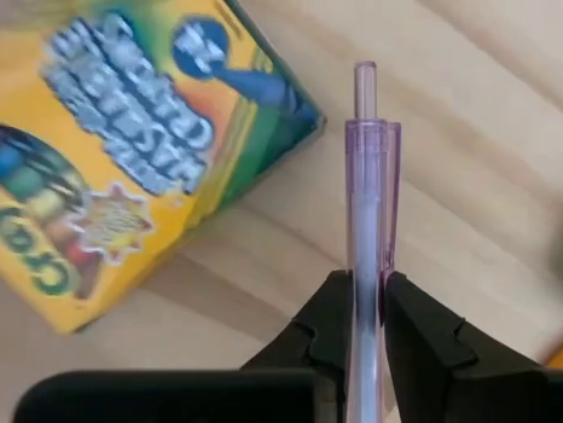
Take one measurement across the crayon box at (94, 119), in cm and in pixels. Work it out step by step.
True span ≈ 7.0 cm
Edge pixels: (15, 26), (188, 228)
Span in the image = √((188 − 15)² + (228 − 26)²) = 266 px
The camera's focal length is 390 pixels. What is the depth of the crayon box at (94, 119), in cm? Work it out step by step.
Depth = focal length × true span / span in the image = 390 × 7.0 / 266 = 10.3 cm
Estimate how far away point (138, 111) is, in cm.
10.8
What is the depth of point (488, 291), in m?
0.14
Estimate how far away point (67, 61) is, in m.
0.10
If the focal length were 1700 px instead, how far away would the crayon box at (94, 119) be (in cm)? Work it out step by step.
Depth = focal length × true span / span in the image = 1700 × 7.0 / 266 = 44.7 cm
